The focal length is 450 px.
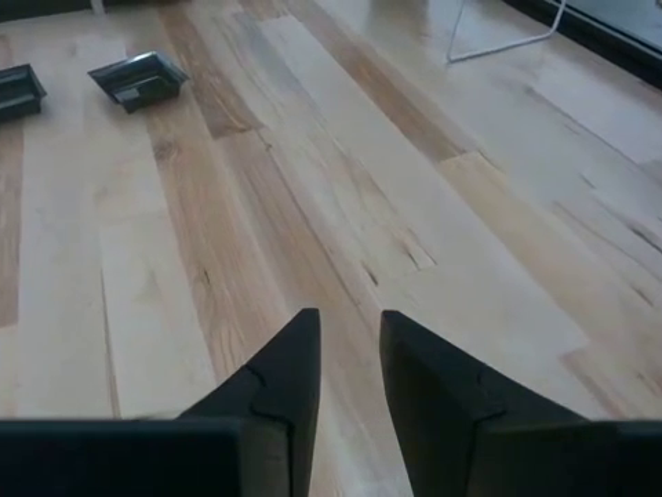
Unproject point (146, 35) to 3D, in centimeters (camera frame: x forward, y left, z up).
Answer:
(42.3, 17.9, 20.7)

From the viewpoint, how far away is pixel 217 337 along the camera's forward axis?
212 millimetres

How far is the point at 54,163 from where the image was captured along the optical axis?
0.290m

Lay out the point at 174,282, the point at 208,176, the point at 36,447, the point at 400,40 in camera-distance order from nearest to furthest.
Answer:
the point at 36,447
the point at 174,282
the point at 208,176
the point at 400,40

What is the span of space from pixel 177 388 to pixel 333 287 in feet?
0.297

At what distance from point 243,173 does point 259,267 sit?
0.264 feet

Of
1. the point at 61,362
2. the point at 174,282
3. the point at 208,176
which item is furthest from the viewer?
the point at 208,176

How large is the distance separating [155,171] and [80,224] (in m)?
0.059

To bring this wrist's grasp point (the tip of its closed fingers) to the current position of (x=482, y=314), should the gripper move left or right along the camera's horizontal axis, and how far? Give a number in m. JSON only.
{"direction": "right", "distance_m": 0.072}

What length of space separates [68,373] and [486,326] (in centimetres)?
19.8

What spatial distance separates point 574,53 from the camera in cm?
42.8

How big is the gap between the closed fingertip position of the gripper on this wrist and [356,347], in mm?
108

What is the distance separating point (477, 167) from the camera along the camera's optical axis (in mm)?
307

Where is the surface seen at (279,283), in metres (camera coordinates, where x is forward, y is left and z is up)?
(0.235, 0.028, -0.019)

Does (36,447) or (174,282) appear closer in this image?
(36,447)

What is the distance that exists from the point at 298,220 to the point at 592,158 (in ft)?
0.686

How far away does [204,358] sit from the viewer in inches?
8.04

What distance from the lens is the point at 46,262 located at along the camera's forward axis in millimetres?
235

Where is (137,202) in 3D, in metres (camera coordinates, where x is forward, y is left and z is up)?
(0.269, 0.120, 0.028)

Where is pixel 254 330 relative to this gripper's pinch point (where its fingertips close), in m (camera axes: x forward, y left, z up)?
(0.106, 0.041, -0.021)

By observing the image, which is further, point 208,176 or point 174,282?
point 208,176

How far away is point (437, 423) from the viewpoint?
0.072 metres

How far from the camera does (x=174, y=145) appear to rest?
1.014ft

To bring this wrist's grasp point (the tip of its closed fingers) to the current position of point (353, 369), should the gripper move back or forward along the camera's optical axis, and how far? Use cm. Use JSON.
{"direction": "forward", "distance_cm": 9.6}

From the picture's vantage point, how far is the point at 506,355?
214 mm

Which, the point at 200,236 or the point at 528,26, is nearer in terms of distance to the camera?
the point at 200,236

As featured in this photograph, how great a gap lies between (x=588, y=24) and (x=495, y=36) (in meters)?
0.079
